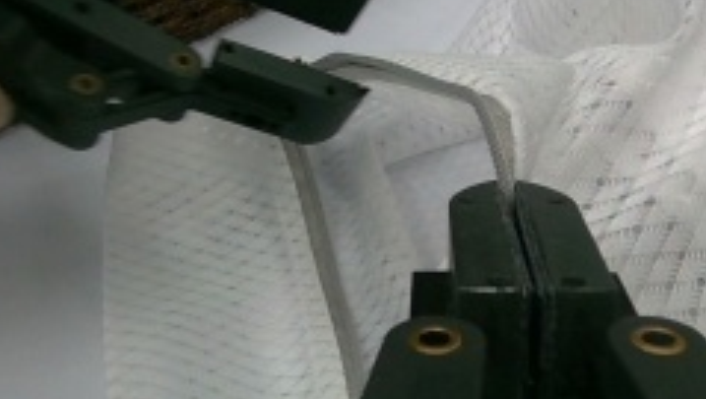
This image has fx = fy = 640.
Q1. camera to the point at 592,249 distance pls
Report lengths in meters. No need to be exact.
A1. 0.08 meters

Q2. Kindly provide the distance between the point at 574,158 and the point at 33,96. Report lengths in meters. No need to be exact.
A2. 0.13 meters

Q3. Could you check which is nearer to the camera, the point at 574,158 or the point at 134,365?
A3. The point at 574,158

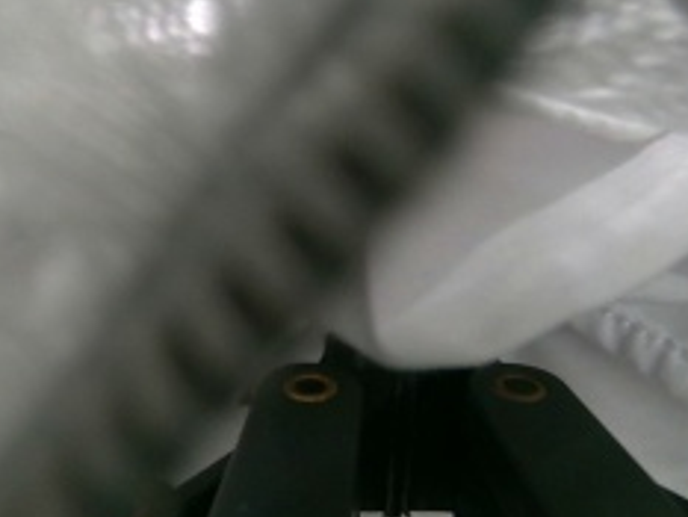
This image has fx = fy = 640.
Q4. camera to the point at 403,400 distance pls
Report lengths in meters. No need to be exact.
A4. 0.08 meters

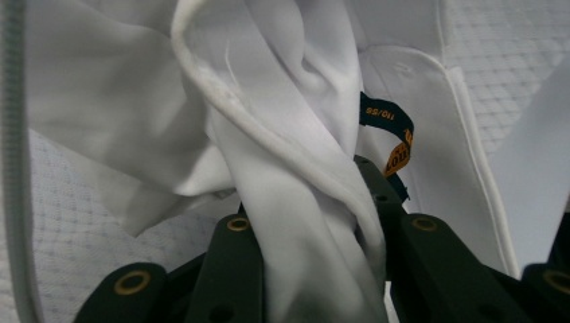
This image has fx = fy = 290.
Q5. camera to the point at 287,253 distance pls
Report lengths in meters. No need to be exact.
A5. 0.07 meters

